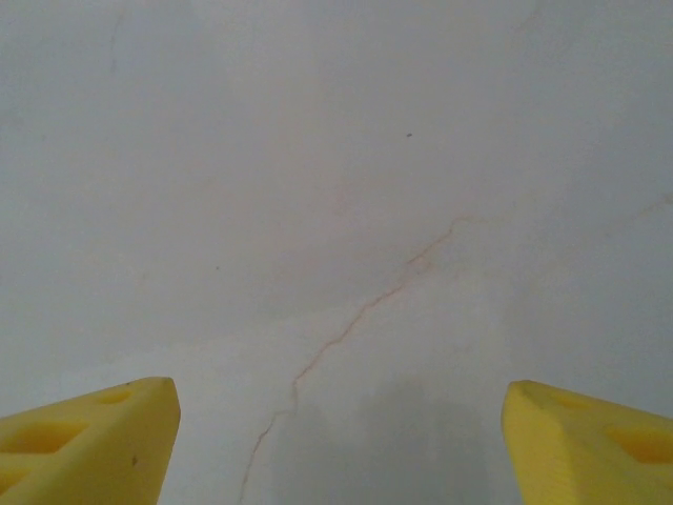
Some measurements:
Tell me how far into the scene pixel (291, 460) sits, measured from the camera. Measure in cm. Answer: 16.7 centimeters
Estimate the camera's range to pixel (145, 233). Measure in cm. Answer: 21.2 centimeters
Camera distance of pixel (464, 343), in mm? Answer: 174 millimeters
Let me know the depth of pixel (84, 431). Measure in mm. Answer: 67 millimeters
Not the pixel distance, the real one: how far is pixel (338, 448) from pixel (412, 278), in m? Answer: 0.078 meters
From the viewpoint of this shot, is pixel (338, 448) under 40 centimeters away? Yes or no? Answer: Yes
